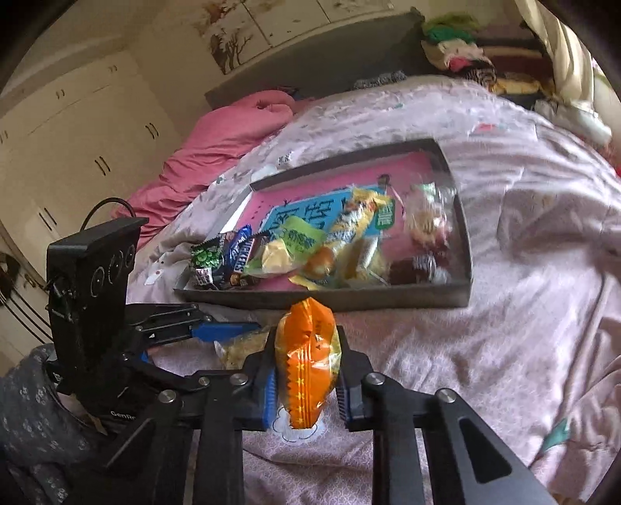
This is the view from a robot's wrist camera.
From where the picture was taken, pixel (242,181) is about 48.0 cm away.
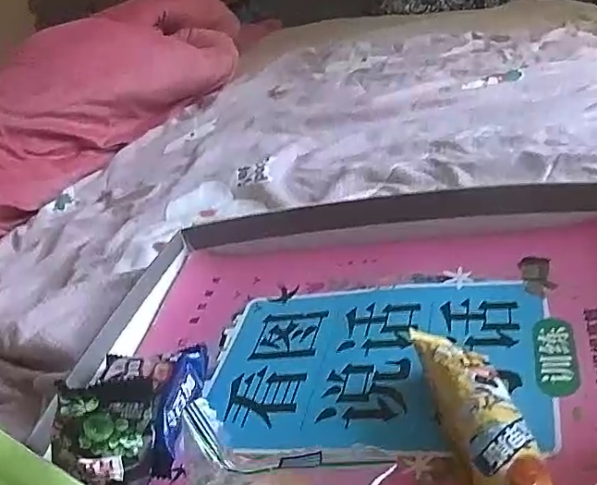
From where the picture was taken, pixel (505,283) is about 28.6 cm away.
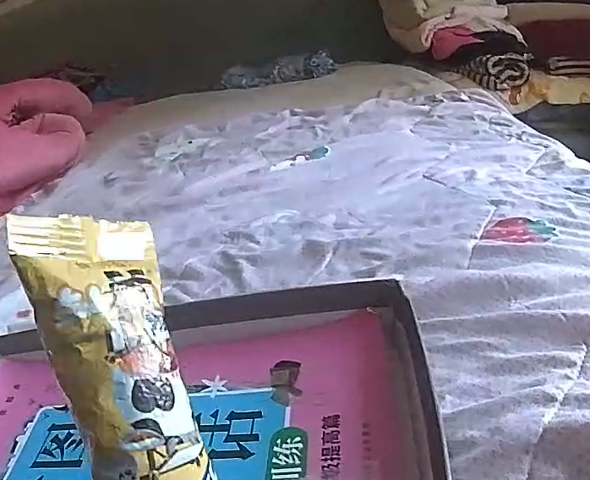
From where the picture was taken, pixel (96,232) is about 10.2 cm away.
